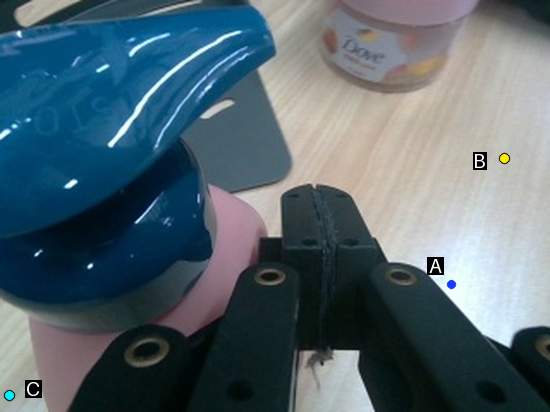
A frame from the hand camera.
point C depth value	158 millimetres
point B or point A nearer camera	Point A
